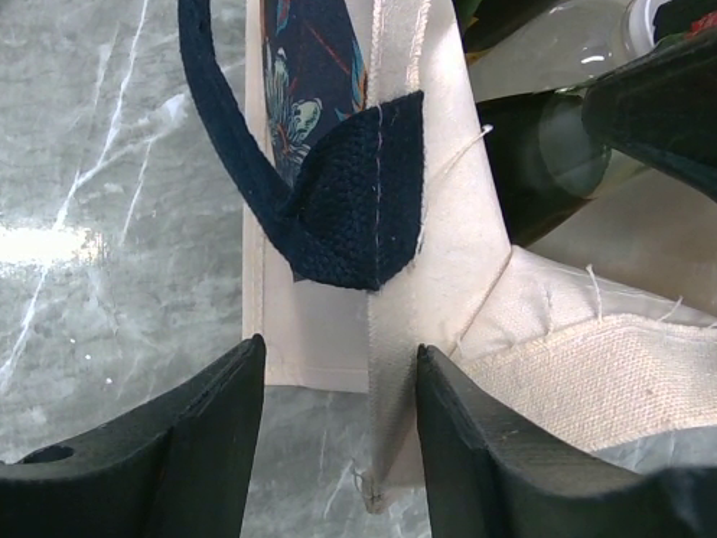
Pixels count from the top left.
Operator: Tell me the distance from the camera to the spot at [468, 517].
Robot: 7.8 cm
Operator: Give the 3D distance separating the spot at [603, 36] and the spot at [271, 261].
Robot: 19.6 cm
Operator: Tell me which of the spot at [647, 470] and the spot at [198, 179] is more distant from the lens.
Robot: The spot at [647, 470]
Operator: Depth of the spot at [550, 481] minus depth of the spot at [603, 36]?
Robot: -13.6 cm
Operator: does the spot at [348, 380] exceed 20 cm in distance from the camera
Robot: Yes
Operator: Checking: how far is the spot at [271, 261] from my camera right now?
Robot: 31.8 cm
